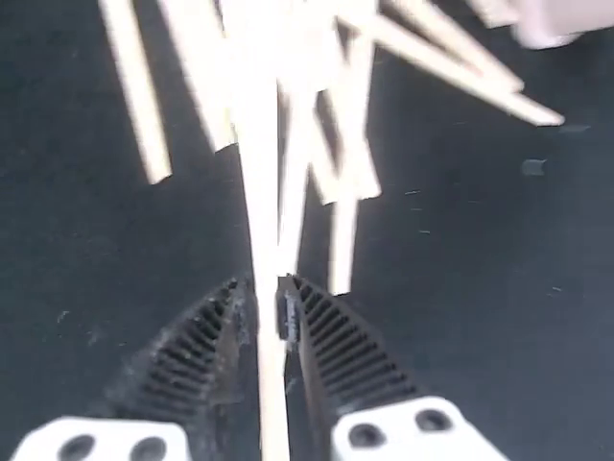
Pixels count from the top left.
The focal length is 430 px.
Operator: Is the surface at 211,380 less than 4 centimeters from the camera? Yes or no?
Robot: no
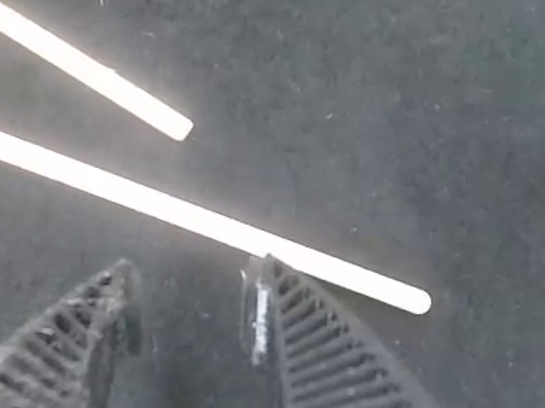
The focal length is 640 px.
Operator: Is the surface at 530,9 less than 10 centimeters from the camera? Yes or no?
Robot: no
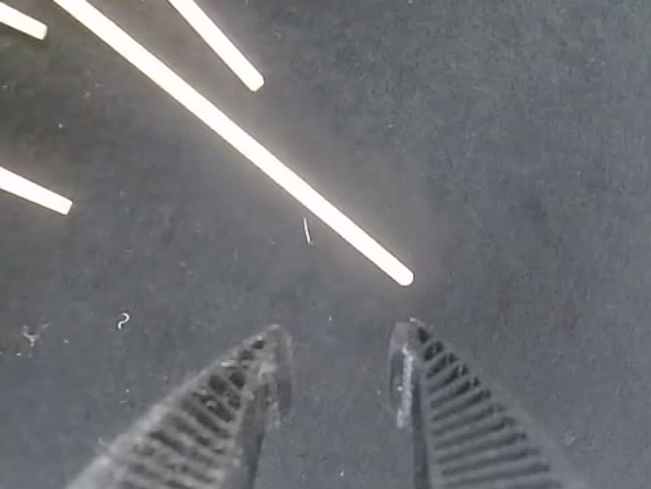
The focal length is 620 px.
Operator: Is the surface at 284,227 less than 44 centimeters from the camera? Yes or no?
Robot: yes
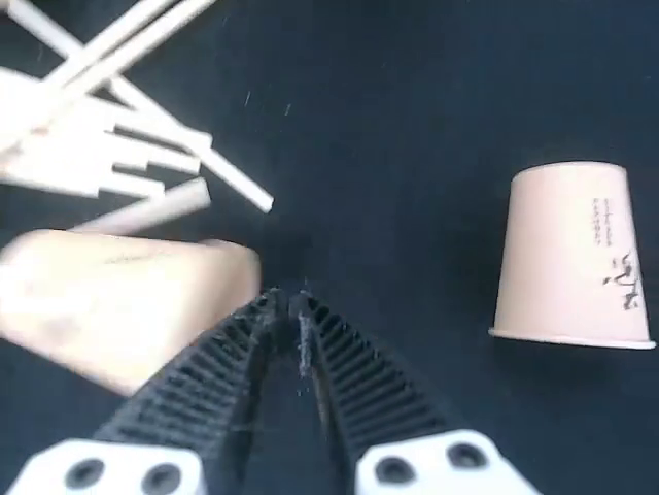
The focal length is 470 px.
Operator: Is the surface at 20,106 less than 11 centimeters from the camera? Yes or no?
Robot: no
